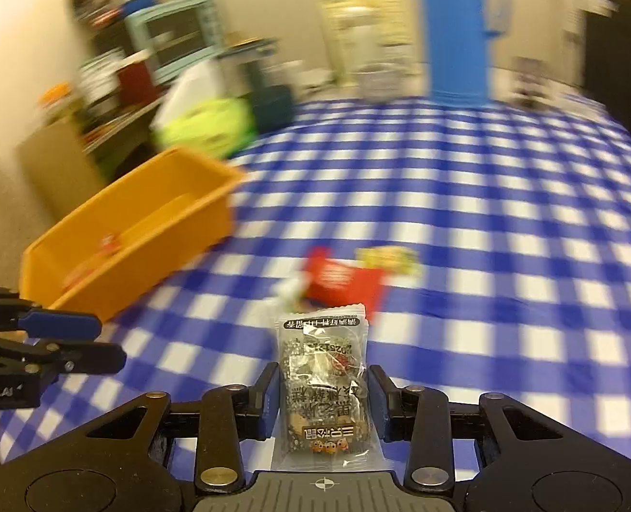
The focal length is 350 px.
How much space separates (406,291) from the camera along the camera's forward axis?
10.85 inches

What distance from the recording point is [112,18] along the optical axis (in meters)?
0.93

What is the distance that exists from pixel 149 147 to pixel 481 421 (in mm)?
1427

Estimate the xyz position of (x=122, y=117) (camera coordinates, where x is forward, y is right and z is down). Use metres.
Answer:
(0.893, -0.564, -0.418)

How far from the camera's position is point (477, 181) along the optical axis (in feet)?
1.23

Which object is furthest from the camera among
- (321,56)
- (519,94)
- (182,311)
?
(321,56)

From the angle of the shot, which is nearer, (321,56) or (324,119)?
(324,119)

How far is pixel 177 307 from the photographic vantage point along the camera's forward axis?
0.32 meters

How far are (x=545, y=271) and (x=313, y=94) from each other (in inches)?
24.82

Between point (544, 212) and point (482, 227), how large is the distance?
80 mm

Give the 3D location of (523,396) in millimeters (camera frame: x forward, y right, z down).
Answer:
(190, 134, 88)

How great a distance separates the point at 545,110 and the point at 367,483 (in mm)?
690

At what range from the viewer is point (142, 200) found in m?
0.46

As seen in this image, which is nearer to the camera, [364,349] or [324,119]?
[364,349]

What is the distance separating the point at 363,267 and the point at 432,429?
234 millimetres

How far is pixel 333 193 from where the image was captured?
15.87 inches

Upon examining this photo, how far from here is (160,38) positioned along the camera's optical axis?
3.396 feet

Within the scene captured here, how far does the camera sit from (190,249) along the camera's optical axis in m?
0.35

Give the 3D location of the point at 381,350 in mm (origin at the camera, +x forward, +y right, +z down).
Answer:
(240, 46, 65)

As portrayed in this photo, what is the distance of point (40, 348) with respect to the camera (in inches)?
5.36

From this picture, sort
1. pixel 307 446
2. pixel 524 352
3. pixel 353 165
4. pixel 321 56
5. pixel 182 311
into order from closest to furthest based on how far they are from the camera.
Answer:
pixel 307 446
pixel 524 352
pixel 182 311
pixel 353 165
pixel 321 56

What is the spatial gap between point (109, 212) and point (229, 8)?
1242 mm

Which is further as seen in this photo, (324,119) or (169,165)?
(324,119)
